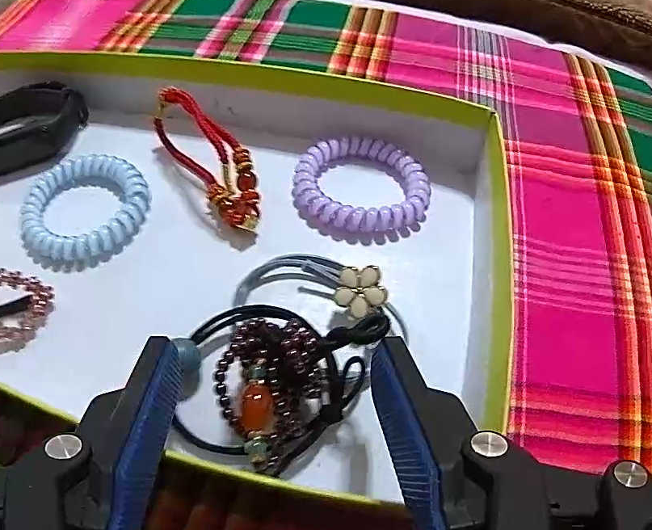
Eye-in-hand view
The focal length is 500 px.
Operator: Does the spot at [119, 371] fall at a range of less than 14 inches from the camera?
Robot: yep
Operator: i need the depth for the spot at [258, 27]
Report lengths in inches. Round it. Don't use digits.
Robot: eleven inches
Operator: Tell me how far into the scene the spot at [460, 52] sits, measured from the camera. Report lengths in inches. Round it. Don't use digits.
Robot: ten inches
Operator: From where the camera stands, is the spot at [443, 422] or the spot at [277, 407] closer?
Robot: the spot at [443, 422]
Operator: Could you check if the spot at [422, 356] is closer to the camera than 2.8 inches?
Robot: nope
